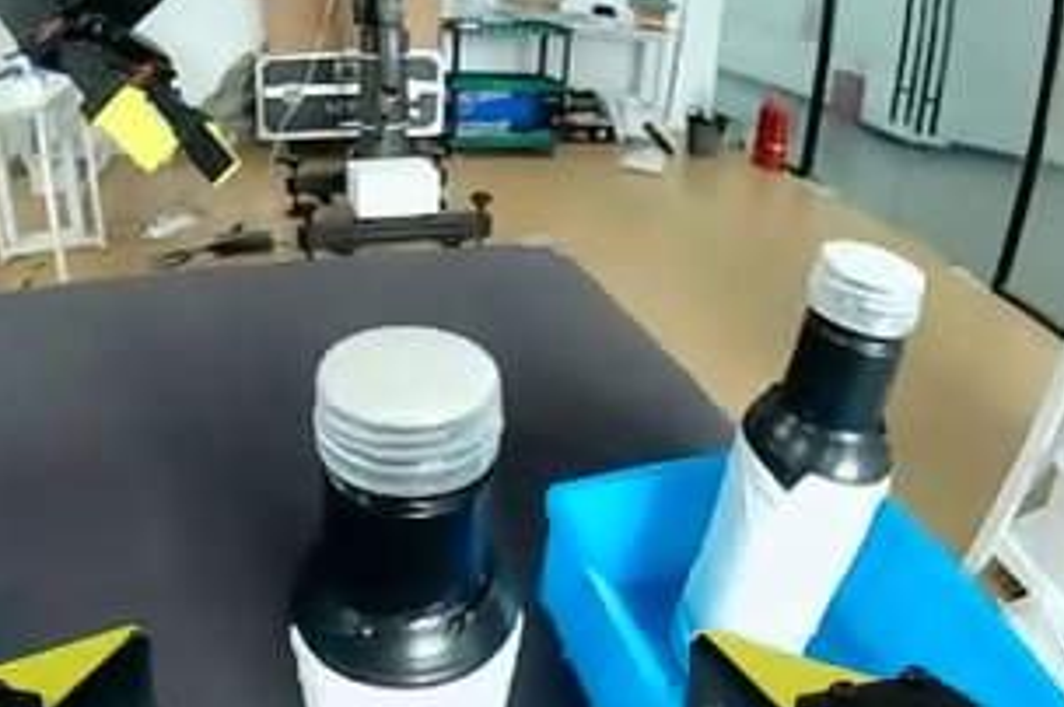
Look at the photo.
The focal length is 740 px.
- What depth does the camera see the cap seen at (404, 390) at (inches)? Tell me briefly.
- Along the camera's viewing axis, the cap seen at (404, 390) is 5.9in out.
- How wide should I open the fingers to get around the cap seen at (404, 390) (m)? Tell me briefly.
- Edge to edge, the cap seen at (404, 390) spans 0.037m.
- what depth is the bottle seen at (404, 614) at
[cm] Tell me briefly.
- The bottle seen at (404, 614) sits 16.9cm from the camera.
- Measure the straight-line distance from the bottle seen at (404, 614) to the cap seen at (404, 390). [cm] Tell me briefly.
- The distance of the bottle seen at (404, 614) from the cap seen at (404, 390) is about 5.6cm.
